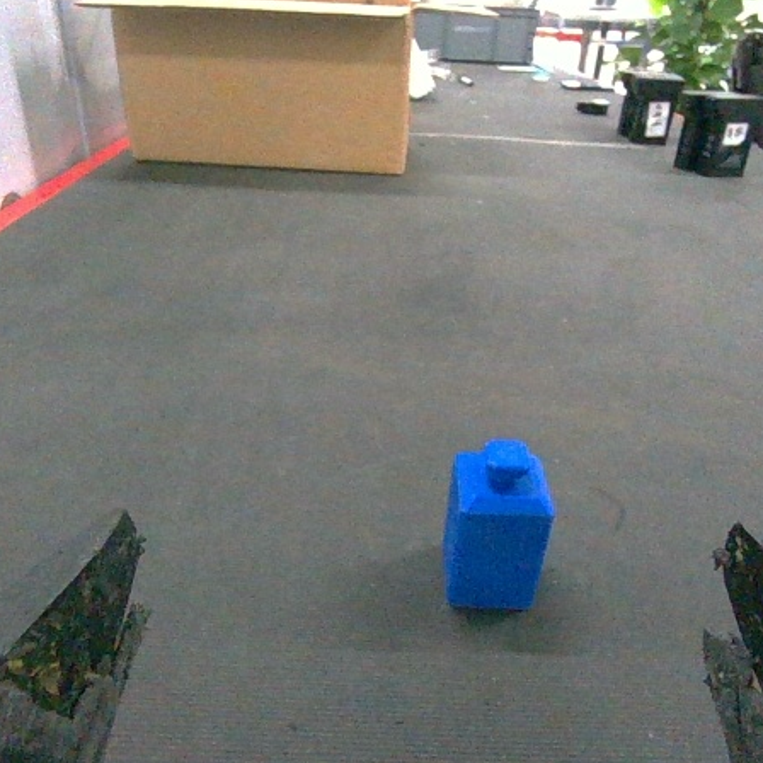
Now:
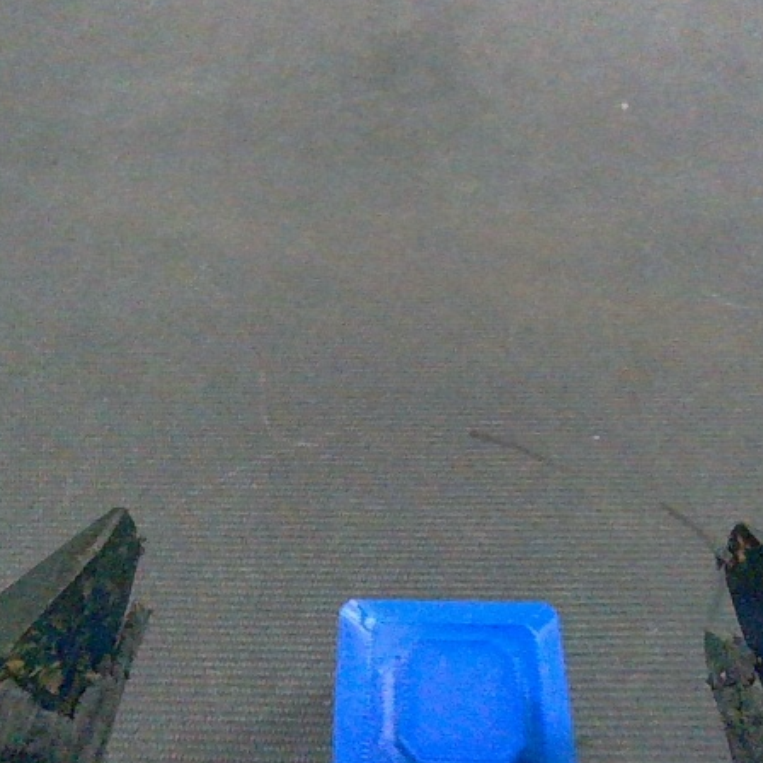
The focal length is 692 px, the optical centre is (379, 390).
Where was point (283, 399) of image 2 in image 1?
[390, 437]
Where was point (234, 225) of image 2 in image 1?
[348, 365]
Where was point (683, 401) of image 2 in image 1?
[599, 447]
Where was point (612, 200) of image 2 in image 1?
[559, 363]
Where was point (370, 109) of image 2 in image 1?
[417, 316]
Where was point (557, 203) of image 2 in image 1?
[529, 364]
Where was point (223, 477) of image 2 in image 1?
[365, 466]
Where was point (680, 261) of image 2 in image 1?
[597, 391]
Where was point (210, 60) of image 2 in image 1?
[316, 287]
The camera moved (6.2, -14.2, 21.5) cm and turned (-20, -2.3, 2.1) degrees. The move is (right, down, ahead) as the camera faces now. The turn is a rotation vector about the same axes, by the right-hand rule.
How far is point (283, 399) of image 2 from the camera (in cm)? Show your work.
Match in image 1: (390, 437)
Lens distortion: small
Corrected for the turn = (390, 437) rotated by (20, 2.3, -2.1) degrees = (416, 189)
Shift in y = 189 - 399 = -210 px
Pixels from centre = 189 - 390 = -201 px
Depth = (focal length · move down - pixels from centre · move ahead) / shift = (692 · (-14.2) - (-201) · 21.5) / (-210) = (-9826.4 - (-4321.5)) / (-210) = -5504.9 / (-210) = 26.2 cm
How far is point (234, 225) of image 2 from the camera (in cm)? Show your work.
Match in image 1: (348, 365)
Lens distortion: small
Corrected for the turn = (348, 365) rotated by (20, 2.3, -2.1) degrees = (369, 110)
Shift in x = 369 - 234 = 135 px
Pixels from centre = 369 - 379 = -10 px
Depth = (focal length · move right - pixels from centre · move ahead) / shift = (692 · 6.2 - (-10) · 21.5) / 135 = (4290.4 - (-215)) / 135 = 4505.4 / 135 = 33.4 cm
